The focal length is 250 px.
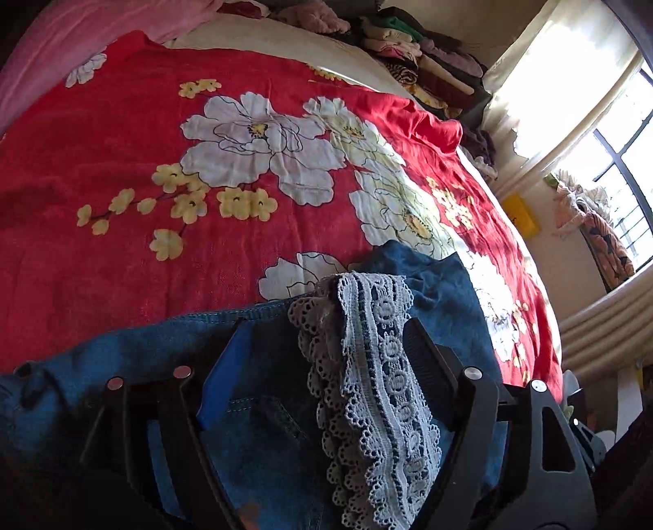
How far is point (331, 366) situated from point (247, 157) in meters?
0.173

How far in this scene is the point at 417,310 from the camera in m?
0.168

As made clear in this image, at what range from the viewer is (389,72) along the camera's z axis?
121.3cm

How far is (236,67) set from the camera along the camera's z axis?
27.3 cm

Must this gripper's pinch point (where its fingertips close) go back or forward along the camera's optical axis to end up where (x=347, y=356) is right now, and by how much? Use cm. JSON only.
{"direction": "back", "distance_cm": 3.0}

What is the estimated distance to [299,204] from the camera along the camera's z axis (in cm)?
19.1

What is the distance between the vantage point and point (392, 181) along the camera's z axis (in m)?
0.272

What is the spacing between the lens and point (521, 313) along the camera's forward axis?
287mm

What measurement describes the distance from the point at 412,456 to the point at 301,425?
0.057 meters

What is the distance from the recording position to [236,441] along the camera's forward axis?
0.294 feet

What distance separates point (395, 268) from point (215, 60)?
0.395m

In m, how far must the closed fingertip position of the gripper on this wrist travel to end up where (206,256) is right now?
0.083

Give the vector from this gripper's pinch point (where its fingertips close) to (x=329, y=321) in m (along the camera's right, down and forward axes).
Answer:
(0.002, -0.007, -0.020)

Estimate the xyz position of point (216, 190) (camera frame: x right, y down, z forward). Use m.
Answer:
(-0.079, -0.050, 0.164)

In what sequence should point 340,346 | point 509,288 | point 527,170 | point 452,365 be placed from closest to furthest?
point 452,365 → point 340,346 → point 509,288 → point 527,170

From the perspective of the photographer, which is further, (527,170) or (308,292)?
(527,170)

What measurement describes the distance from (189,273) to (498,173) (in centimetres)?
188.8

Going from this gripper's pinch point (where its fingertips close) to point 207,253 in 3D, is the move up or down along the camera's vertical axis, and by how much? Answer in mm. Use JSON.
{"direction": "up", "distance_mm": 39}

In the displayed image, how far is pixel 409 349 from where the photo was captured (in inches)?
3.87

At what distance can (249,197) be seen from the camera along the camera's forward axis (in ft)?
0.569

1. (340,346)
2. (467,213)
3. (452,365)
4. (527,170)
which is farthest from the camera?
(527,170)

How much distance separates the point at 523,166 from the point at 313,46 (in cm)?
143.7

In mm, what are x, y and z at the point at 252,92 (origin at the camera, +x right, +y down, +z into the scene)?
(-85, -193, 234)

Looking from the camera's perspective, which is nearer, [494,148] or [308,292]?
[308,292]

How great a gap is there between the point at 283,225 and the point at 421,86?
175.3cm

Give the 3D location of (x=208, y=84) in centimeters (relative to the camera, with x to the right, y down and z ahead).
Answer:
(-12.3, -18.4, 19.5)
